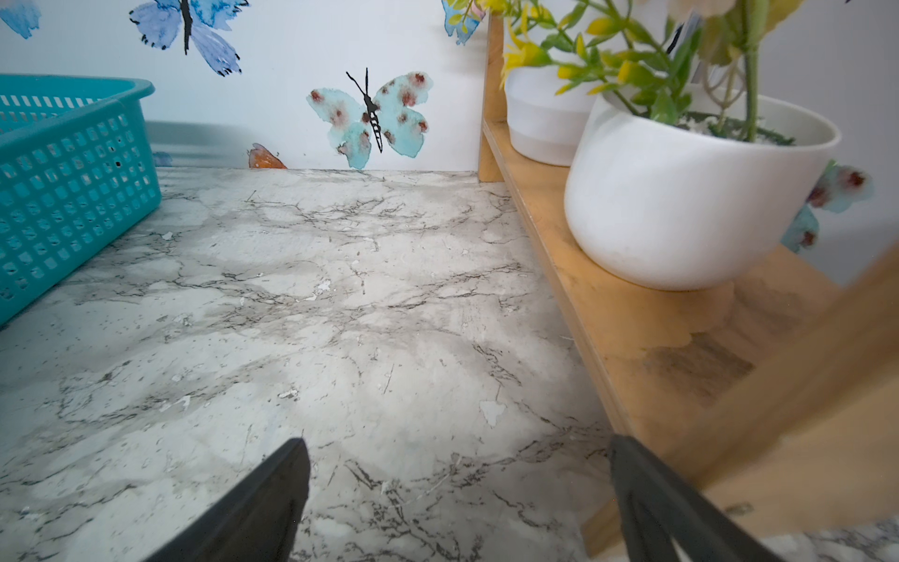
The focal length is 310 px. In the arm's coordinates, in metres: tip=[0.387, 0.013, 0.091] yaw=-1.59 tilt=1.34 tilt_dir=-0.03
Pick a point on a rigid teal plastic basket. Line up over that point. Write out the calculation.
Rigid teal plastic basket: at (79, 184)
Spot straight below the gripper: (446, 538)
Gap right in the picture ≈ -0.305 m
Gap up in the picture ≈ 0.199 m
Picture right, in the arm's axes = (cos(yaw), sin(yaw)) = (cos(-1.59), sin(-1.59)) = (-0.019, -1.000)
Picture up, in the arm's axes = (-sin(yaw), cos(yaw)) = (1.000, -0.019)
Move = gap right · picture right + gap up · picture up = -0.305 · (-0.019, -1.000) + 0.199 · (1.000, -0.019) = (0.205, 0.301) m
New position = tip + move = (0.387, 0.013) + (0.205, 0.301) = (0.592, 0.314) m
Length of the move = √(0.205² + 0.301²) = 0.364 m
Lined up before the move (within 0.02 m)? 0.364 ≥ 0.02, so no
